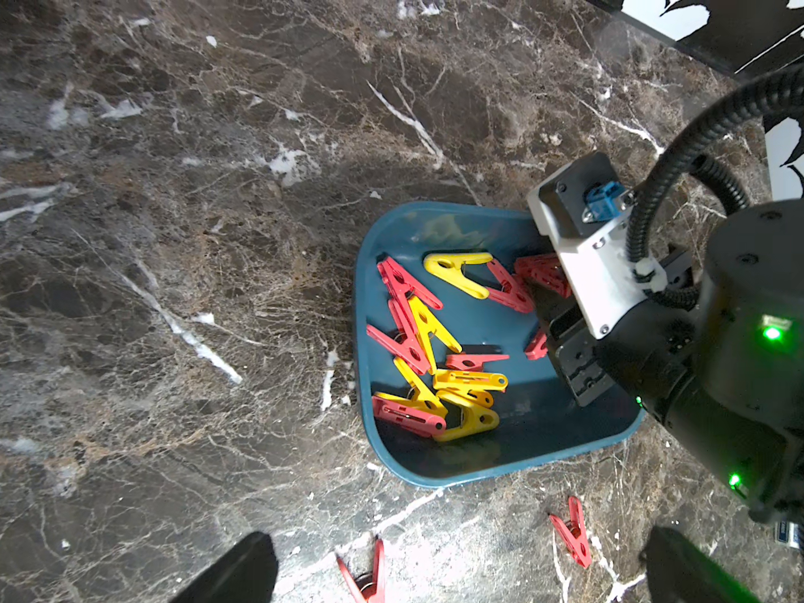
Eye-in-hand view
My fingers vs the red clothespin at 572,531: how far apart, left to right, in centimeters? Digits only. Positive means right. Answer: 10.6
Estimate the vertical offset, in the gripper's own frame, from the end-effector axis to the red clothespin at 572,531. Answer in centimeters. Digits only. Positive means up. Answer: -22.0
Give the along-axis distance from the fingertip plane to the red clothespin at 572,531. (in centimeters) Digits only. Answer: 16.8
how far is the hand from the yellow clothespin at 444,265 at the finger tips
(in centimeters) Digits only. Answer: 23.4
